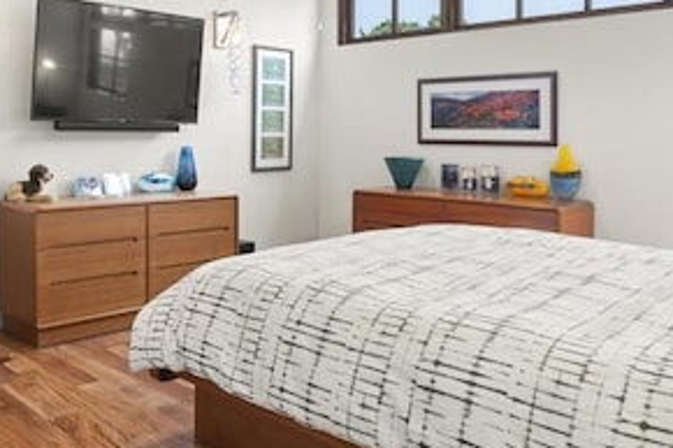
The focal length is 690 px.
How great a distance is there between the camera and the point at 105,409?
270 cm

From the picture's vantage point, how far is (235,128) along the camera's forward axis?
495 cm

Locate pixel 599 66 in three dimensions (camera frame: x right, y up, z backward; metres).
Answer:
(1.51, 0.95, -4.32)

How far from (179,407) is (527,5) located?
336cm

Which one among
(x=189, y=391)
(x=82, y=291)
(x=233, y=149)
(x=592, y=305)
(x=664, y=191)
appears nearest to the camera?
(x=592, y=305)

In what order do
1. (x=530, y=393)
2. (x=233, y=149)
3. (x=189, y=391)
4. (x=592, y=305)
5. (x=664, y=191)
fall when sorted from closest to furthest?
(x=530, y=393), (x=592, y=305), (x=189, y=391), (x=664, y=191), (x=233, y=149)

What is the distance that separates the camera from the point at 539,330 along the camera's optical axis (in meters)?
1.71

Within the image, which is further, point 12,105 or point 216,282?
point 12,105

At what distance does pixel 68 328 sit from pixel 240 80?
225 cm

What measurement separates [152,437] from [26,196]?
5.72 ft

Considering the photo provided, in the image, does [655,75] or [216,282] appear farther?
[655,75]

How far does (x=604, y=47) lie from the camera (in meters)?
4.30

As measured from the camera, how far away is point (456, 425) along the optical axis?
1.67 m

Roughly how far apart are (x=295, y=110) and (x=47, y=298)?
267 cm

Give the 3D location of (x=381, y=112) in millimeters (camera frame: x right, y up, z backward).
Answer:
(311, 850, -5261)

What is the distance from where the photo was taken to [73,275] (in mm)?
3480

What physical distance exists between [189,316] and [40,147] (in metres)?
2.13

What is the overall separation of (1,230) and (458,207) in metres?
2.68

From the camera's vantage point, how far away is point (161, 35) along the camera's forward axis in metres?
4.20

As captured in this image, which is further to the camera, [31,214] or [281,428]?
[31,214]

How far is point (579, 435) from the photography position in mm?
1524

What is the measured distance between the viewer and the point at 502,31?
4.66 meters

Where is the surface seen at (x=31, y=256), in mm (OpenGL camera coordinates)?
(-1547, -169, -3333)
